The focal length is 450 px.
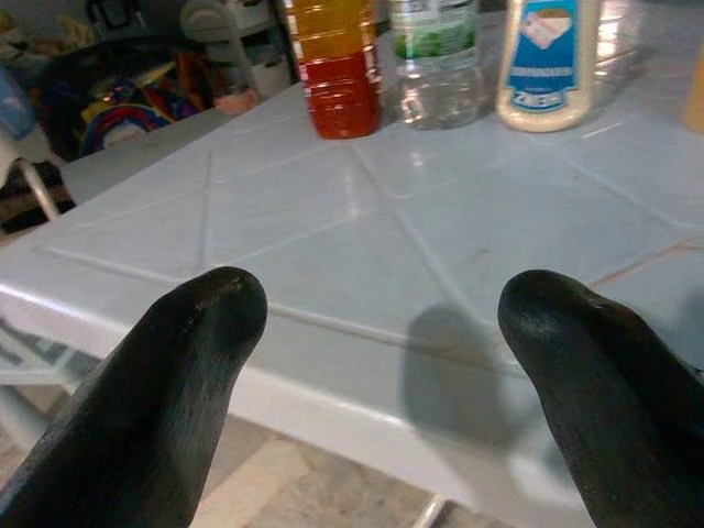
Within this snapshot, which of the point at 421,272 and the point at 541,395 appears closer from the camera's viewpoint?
the point at 541,395

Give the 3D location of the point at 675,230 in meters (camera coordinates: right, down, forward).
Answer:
(0.144, -0.014, 0.201)

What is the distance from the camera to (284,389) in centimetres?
17.0

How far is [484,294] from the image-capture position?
0.617ft

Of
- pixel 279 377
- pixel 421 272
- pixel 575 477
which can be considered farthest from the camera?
pixel 421 272

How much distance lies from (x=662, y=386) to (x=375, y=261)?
163 millimetres

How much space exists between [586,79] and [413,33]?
116 millimetres

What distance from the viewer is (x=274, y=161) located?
1.158ft

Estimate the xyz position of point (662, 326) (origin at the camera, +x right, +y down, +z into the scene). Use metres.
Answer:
(0.110, 0.023, 0.160)

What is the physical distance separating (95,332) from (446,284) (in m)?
0.177

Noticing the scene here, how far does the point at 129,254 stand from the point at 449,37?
248mm

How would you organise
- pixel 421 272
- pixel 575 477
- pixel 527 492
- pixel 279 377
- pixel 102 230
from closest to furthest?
1. pixel 575 477
2. pixel 527 492
3. pixel 279 377
4. pixel 421 272
5. pixel 102 230

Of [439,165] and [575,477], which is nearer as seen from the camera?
[575,477]

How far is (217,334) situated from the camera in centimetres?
8.3

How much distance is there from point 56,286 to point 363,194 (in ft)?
0.609

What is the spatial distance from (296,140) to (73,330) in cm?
22.3

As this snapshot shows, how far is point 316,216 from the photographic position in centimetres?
26.7

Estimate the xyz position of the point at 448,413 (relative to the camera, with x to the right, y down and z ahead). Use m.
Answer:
(0.031, 0.050, 0.148)

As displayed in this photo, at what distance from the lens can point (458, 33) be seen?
29.9cm

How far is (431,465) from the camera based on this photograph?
14.9 cm

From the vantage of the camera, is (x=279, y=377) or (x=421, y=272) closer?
(x=279, y=377)

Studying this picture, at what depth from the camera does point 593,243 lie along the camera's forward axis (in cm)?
20.2

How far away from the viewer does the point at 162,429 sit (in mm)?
61
